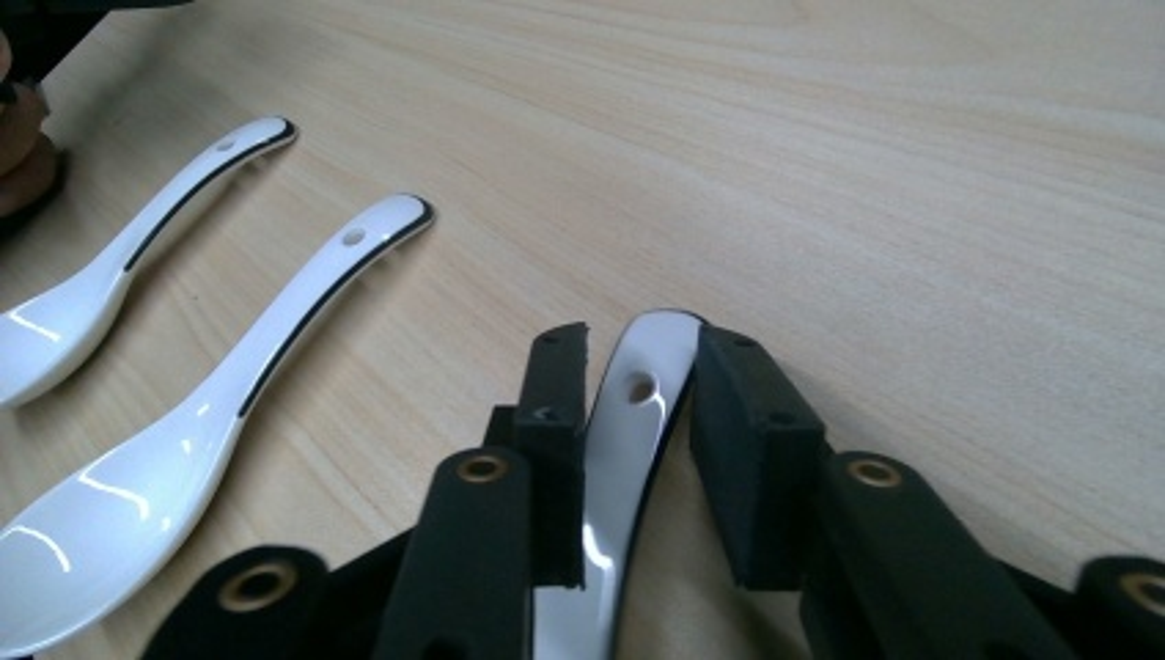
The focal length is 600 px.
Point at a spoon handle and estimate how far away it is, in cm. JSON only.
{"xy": [399, 215], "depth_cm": 15.5}
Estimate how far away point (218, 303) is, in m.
0.177
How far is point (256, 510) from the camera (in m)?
0.140
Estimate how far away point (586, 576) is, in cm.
8.1
